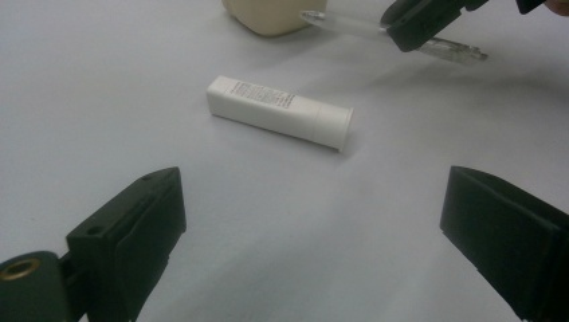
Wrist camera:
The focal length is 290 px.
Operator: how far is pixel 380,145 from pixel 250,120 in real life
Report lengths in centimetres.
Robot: About 8.4 centimetres
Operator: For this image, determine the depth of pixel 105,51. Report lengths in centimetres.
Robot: About 23.0 centimetres
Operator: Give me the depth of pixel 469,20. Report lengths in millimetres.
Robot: About 312 millimetres
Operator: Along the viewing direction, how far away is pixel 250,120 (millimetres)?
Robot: About 181 millimetres
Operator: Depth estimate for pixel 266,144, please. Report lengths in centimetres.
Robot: About 17.9 centimetres
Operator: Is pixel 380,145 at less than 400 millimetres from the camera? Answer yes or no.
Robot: Yes
